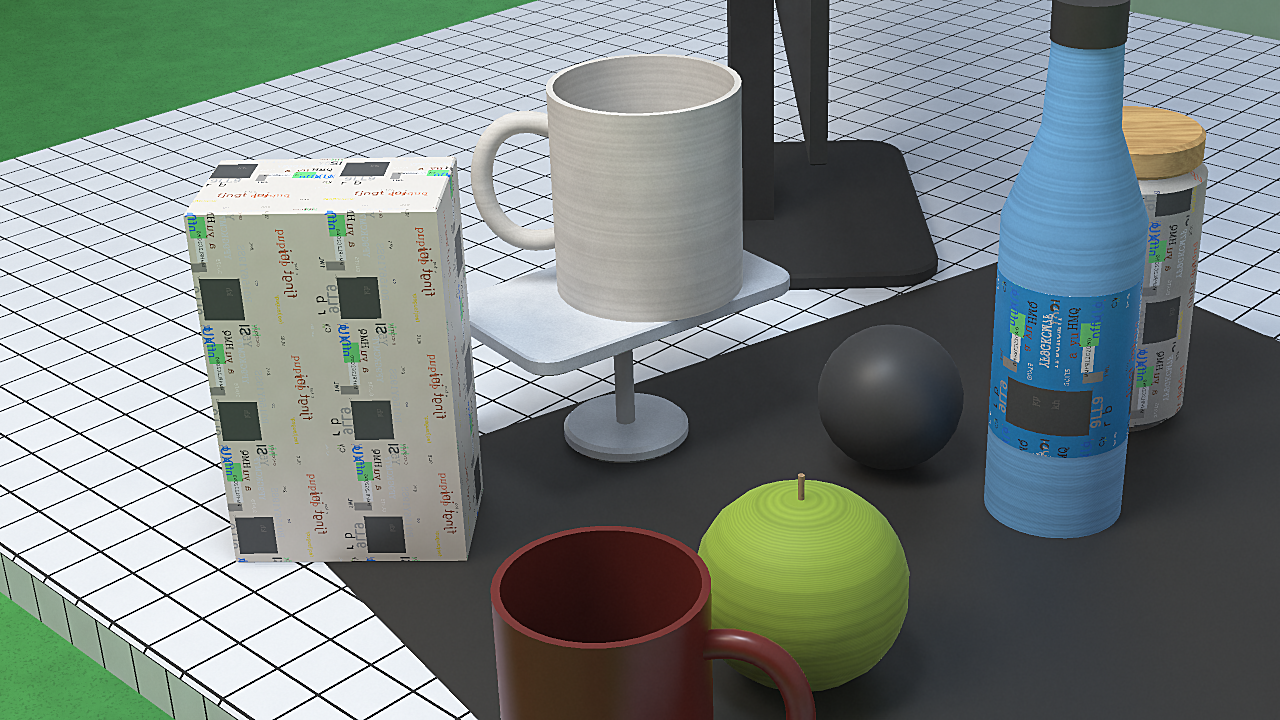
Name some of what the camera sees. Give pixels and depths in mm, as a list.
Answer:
- box (339, 357): 760 mm
- bottle (1068, 293): 752 mm

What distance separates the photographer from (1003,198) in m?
1.158

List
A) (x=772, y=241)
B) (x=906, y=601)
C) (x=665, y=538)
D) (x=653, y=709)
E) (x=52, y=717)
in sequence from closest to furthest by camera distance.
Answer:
1. (x=653, y=709)
2. (x=665, y=538)
3. (x=906, y=601)
4. (x=772, y=241)
5. (x=52, y=717)

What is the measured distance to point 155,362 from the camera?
0.989 metres

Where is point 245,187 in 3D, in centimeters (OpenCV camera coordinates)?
(-16.1, -7.0, 75.7)

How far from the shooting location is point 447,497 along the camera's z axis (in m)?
0.788

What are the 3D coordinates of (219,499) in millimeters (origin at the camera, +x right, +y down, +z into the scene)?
(-194, 65, 858)

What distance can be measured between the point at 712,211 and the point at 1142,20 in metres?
0.794

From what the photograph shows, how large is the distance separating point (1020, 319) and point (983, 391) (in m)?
0.162

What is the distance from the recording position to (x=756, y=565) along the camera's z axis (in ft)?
2.217

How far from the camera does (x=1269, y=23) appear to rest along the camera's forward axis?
3.956 meters

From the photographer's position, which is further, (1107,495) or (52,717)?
(52,717)

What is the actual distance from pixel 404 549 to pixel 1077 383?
0.294 meters

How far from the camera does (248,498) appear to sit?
2.598 ft

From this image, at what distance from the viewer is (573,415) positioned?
902 millimetres

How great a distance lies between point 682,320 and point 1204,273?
0.368 metres

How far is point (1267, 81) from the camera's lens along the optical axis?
1344mm

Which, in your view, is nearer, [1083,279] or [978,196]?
[1083,279]
